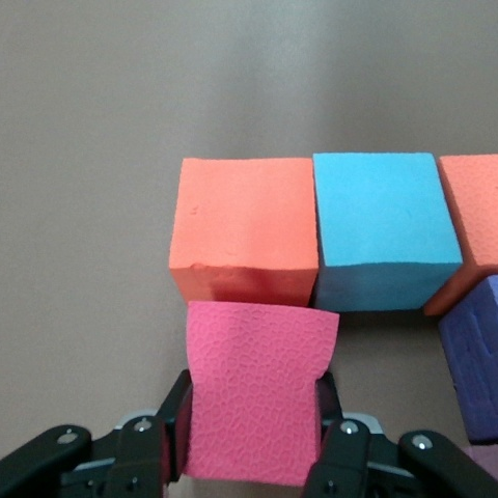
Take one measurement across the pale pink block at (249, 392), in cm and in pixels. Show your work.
Physical size ~ 4.4 cm
Edge pixels: (194, 388), (316, 398)
Size in the image = sqrt((316 - 194)**2 + (398 - 388)**2) = 122 px
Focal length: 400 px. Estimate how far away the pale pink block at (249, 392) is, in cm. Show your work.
Distance from the camera = focal length * physical size / size in the image = 400 * 4.4 / 122 = 14.4 cm
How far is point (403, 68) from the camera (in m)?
0.312
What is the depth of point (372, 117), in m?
0.287
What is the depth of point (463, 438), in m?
0.192
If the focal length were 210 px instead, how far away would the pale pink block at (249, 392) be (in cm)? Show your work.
Distance from the camera = focal length * physical size / size in the image = 210 * 4.4 / 122 = 7.6 cm
